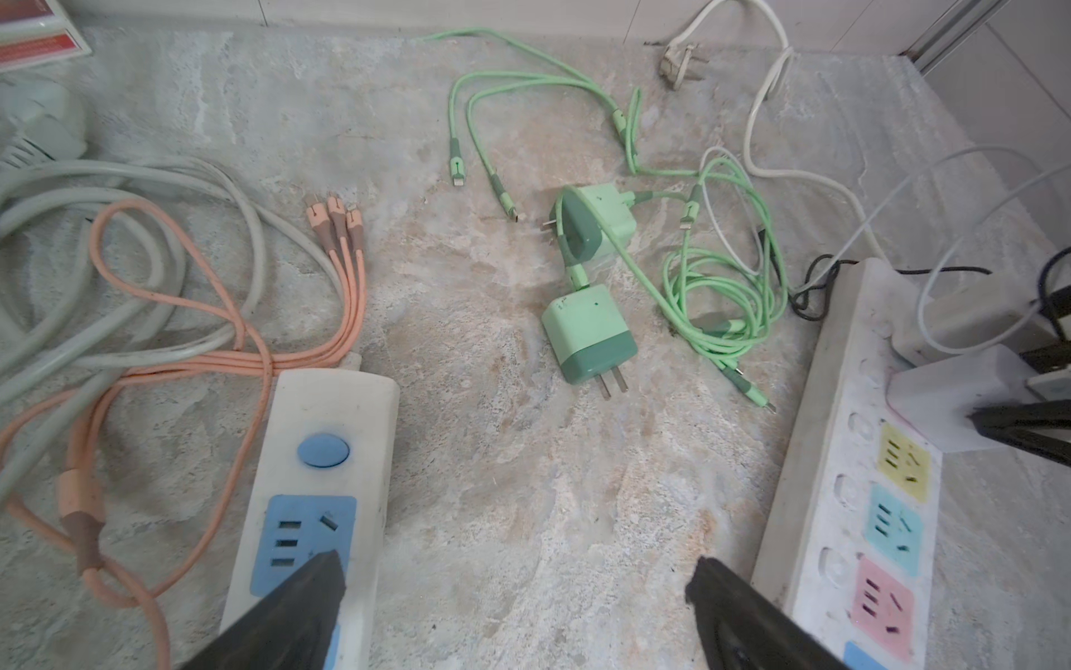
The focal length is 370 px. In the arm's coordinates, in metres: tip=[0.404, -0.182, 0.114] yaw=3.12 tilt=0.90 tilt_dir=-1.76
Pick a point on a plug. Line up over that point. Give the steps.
Plug: pixel (589, 333)
Spot straight below the gripper: (469, 553)
Error right in the picture ~ 0.061 m
Error up in the picture ~ 0.105 m
Picture right, in the arm's axes = (cos(yaw), sin(yaw)) = (cos(3.12), sin(3.12)) = (-1.000, 0.022)
Picture up, in the arm's axes = (-sin(yaw), cos(yaw)) = (-0.022, -1.000)
Move = error right * picture right + error up * picture up = 0.061 * (-1.000, 0.022) + 0.105 * (-0.022, -1.000) = (-0.063, -0.104) m
Goal = tip + move = (0.404, -0.182) + (-0.063, -0.104) = (0.341, -0.286) m
Length of the move = sqrt((-0.063)**2 + (-0.104)**2) = 0.122 m
Lined up already (within 0.02 m)? 0.122 >= 0.02, so no
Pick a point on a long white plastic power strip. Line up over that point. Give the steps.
Long white plastic power strip: pixel (845, 554)
Spot straight below the gripper: (469, 553)
Error right in the picture ~ 0.201 m
Error up in the picture ~ -0.004 m
Picture right, in the arm's axes = (cos(yaw), sin(yaw)) = (cos(3.12), sin(3.12)) = (-1.000, 0.022)
Picture up, in the arm's axes = (-sin(yaw), cos(yaw)) = (-0.022, -1.000)
Move = error right * picture right + error up * picture up = 0.201 * (-1.000, 0.022) + (-0.004) * (-0.022, -1.000) = (-0.201, 0.008) m
Goal = tip + move = (0.404, -0.182) + (-0.201, 0.008) = (0.203, -0.174) m
Length of the move = sqrt((-0.201)**2 + 0.008**2) = 0.201 m
Lined up already (within 0.02 m)? 0.201 >= 0.02, so no
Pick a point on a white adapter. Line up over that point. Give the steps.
White adapter: pixel (318, 501)
Spot straight below the gripper: (469, 553)
Error right in the picture ~ -0.066 m
Error up in the picture ~ 0.021 m
Picture right, in the arm's axes = (cos(yaw), sin(yaw)) = (cos(3.12), sin(3.12)) = (-1.000, 0.022)
Picture up, in the arm's axes = (-sin(yaw), cos(yaw)) = (-0.022, -1.000)
Move = error right * picture right + error up * picture up = -0.066 * (-1.000, 0.022) + 0.021 * (-0.022, -1.000) = (0.066, -0.022) m
Goal = tip + move = (0.404, -0.182) + (0.066, -0.022) = (0.470, -0.204) m
Length of the move = sqrt(0.066**2 + (-0.022)**2) = 0.070 m
Lined up already (within 0.02 m)? 0.070 >= 0.02, so no
